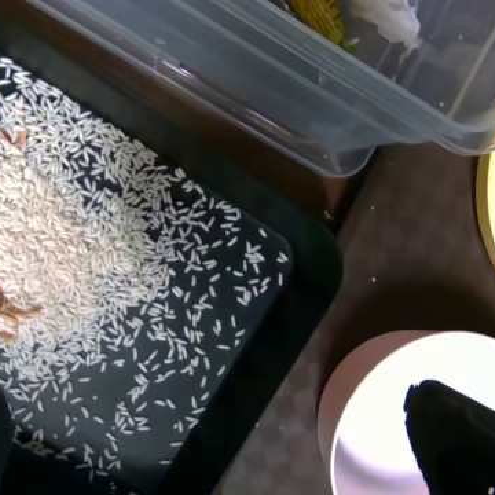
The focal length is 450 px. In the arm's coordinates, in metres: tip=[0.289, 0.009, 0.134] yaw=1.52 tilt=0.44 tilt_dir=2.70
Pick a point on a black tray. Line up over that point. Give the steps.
Black tray: pixel (261, 366)
Spot straight below the gripper: (155, 298)
Offset right in the image ≈ 0.055 m
Offset up in the image ≈ -0.034 m
Image right, in the arm's axes = (cos(yaw), sin(yaw)) = (cos(1.52), sin(1.52)) = (0.051, 0.999)
Image up, in the arm's axes = (-sin(yaw), cos(yaw)) = (-0.999, 0.051)
Move = offset right × image right + offset up × image up = 0.055 × (0.051, 0.999) + (-0.034) × (-0.999, 0.051) = (0.037, 0.053) m
Goal = tip + move = (0.289, 0.009) + (0.037, 0.053) = (0.326, 0.062) m
Length of the move = √(0.037² + 0.053²) = 0.065 m
Lined up already (within 0.02 m)? 0.065 ≥ 0.02, so no
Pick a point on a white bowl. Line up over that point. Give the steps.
White bowl: pixel (459, 358)
Spot straight below the gripper: (155, 298)
Offset right in the image ≈ 0.162 m
Offset up in the image ≈ -0.031 m
Image right, in the arm's axes = (cos(yaw), sin(yaw)) = (cos(1.52), sin(1.52)) = (0.051, 0.999)
Image up, in the arm's axes = (-sin(yaw), cos(yaw)) = (-0.999, 0.051)
Move = offset right × image right + offset up × image up = 0.162 × (0.051, 0.999) + (-0.031) × (-0.999, 0.051) = (0.039, 0.160) m
Goal = tip + move = (0.289, 0.009) + (0.039, 0.160) = (0.328, 0.169) m
Length of the move = √(0.039² + 0.160²) = 0.165 m
Lined up already (within 0.02 m)? 0.165 ≥ 0.02, so no
